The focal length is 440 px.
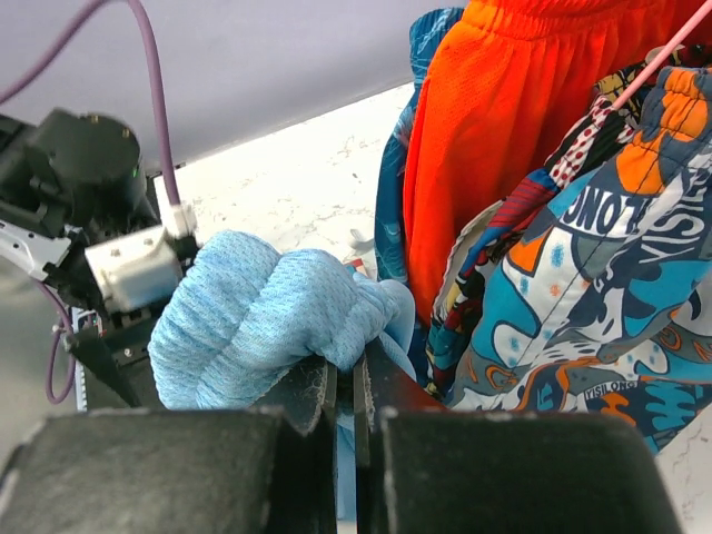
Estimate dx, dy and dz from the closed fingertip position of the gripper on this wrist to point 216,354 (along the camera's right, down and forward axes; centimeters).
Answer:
(-3.3, 0.1, -4.0)

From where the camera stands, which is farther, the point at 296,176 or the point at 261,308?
the point at 296,176

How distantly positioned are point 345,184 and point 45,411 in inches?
21.27

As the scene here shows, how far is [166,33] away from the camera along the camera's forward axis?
0.673 meters

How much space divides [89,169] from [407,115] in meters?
0.211

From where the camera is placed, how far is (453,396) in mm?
329

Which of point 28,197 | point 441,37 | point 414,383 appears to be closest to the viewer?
point 414,383

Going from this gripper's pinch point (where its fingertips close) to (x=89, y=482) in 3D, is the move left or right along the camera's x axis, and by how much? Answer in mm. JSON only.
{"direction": "left", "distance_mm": 17}

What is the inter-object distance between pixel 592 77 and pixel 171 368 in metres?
0.256

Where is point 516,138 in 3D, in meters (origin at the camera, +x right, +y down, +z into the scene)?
(0.091, -0.073, 0.242)

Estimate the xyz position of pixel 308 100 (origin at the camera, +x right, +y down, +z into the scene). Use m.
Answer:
(-0.090, -0.334, 0.865)

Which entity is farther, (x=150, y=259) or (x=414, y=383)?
(x=150, y=259)

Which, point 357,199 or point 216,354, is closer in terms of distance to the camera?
point 216,354

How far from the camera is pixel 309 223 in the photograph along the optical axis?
0.687 meters

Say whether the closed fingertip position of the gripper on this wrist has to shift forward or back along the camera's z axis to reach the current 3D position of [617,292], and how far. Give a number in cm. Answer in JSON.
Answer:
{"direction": "forward", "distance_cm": 6.4}

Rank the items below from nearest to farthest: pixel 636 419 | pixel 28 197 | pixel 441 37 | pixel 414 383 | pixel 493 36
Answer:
pixel 414 383, pixel 493 36, pixel 441 37, pixel 28 197, pixel 636 419

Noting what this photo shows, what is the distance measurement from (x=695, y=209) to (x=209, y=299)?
0.187 meters

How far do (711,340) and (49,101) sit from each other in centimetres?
88.1

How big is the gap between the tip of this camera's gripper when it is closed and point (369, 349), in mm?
38

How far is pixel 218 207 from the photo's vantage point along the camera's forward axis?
2.393 feet

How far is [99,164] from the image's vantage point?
290mm

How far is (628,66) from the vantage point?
0.239m

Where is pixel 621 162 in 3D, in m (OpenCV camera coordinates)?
(0.096, -0.038, 0.155)

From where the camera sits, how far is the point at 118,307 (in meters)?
0.286

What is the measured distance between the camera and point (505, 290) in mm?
204

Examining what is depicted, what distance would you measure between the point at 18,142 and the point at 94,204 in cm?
8.2

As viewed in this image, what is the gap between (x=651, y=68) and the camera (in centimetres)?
20.4
